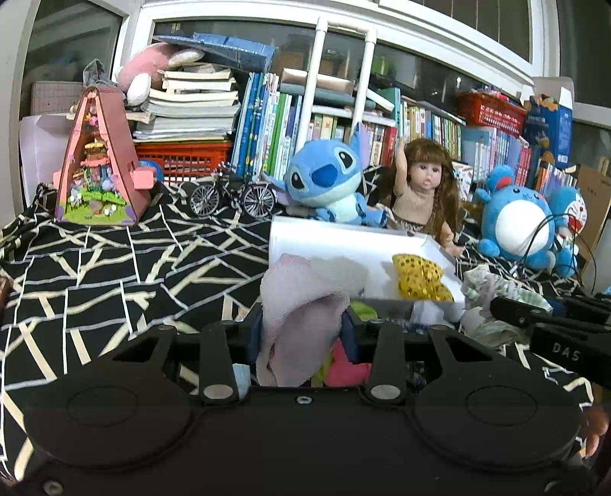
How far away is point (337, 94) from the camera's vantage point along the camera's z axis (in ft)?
1.858

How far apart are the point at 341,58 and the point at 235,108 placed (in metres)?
0.487

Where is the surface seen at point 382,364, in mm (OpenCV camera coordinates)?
(22, 34, 71)

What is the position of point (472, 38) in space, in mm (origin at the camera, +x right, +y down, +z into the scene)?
(535, -640, 610)

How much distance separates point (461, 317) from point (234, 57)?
592 millimetres

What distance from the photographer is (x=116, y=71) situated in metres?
0.555

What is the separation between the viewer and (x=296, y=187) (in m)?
0.524

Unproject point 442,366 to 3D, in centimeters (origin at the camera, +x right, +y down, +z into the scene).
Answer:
(3.8, 3.4, 6.6)

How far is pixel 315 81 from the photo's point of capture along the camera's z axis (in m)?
0.535

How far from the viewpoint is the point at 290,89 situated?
1.796 feet

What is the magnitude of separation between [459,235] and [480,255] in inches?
2.90

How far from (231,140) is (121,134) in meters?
0.229

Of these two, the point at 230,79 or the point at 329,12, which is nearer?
the point at 230,79

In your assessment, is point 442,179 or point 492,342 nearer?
point 492,342

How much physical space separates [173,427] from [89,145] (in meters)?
0.523

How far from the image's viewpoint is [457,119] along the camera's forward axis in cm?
63.6

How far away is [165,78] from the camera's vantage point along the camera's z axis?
1.611 feet

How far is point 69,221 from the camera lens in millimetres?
390

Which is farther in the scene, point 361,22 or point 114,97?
point 361,22

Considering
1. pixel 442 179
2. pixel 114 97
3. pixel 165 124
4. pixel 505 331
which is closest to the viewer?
pixel 505 331

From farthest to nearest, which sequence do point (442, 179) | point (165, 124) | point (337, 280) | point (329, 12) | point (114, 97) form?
1. point (329, 12)
2. point (442, 179)
3. point (165, 124)
4. point (114, 97)
5. point (337, 280)

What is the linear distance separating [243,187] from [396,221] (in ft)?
1.091

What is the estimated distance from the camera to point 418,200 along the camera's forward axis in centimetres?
56.3
